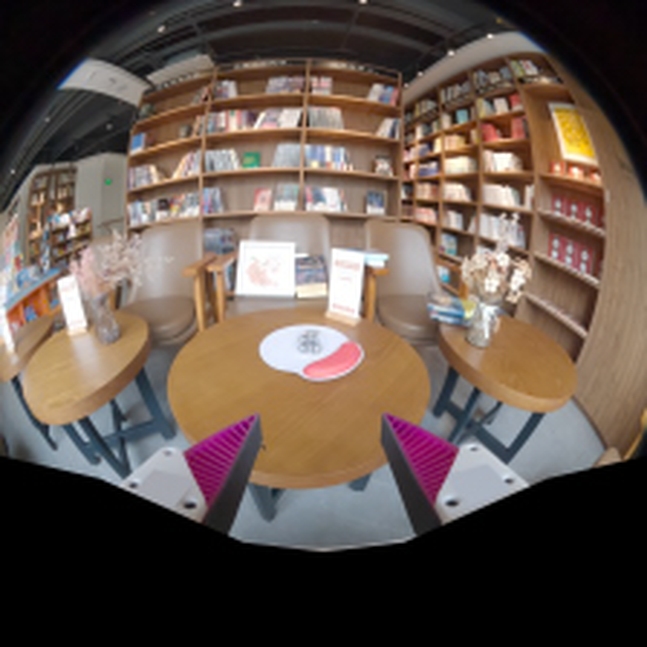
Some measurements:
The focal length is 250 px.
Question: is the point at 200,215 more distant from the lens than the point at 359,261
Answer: Yes.

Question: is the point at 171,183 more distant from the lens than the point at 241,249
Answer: Yes.

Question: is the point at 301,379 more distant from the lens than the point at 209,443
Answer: Yes.

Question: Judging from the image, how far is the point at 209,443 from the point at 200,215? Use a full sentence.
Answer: From the point at 209,443 to the point at 200,215 it is 227.9 centimeters.

